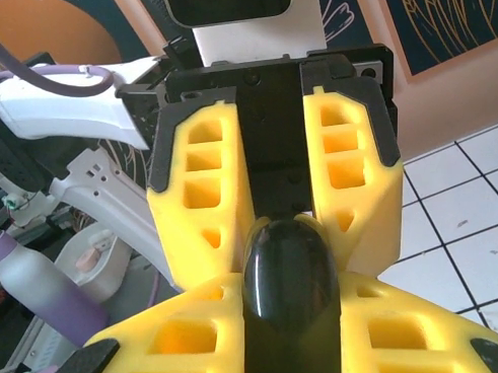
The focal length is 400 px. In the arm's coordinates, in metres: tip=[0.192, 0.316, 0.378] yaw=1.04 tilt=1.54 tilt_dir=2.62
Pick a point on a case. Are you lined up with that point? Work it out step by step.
Case: at (289, 282)
Spot straight below the gripper: (292, 296)
Offset right in the image: about 0.007 m
Offset up in the image: about -0.012 m, ignoring height (the point only appears above the landing spot because of the viewpoint)
Image right, in the arm's axes = (cos(yaw), sin(yaw)) = (cos(1.04), sin(1.04)) = (0.506, 0.862)
Image up, in the arm's axes = (-sin(yaw), cos(yaw)) = (-0.862, 0.506)
Move = offset right * image right + offset up * image up = 0.007 * (0.506, 0.862) + (-0.012) * (-0.862, 0.506) = (0.014, 0.000) m
New position = tip + move = (0.192, 0.316) + (0.014, 0.000) = (0.206, 0.316) m
Length of the move = sqrt(0.014^2 + 0.000^2) = 0.014 m
Lined up (within 0.02 m)? 0.014 < 0.02, so yes
